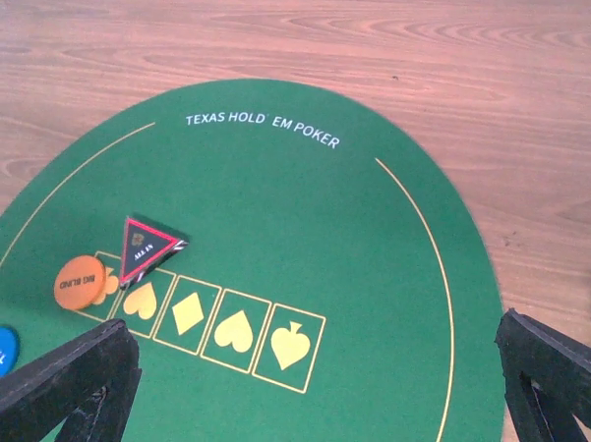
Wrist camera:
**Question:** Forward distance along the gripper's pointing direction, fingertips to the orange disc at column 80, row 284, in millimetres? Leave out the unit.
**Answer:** 204

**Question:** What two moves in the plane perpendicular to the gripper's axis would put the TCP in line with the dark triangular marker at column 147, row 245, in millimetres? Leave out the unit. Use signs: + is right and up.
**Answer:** -148, -106

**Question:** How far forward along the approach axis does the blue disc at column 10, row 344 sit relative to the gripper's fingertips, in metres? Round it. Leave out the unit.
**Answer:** 0.17

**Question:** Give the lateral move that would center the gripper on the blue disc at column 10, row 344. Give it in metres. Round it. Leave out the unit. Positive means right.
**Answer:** -0.27

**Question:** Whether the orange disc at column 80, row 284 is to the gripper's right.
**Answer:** No.

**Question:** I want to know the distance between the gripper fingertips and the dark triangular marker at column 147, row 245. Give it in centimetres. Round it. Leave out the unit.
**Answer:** 28

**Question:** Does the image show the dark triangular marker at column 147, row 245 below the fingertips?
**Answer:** No.

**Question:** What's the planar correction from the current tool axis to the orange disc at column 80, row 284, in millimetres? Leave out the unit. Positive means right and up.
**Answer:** -212, -140

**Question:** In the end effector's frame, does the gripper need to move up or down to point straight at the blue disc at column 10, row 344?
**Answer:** down

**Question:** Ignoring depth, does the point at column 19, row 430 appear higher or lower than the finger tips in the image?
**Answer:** Lower.

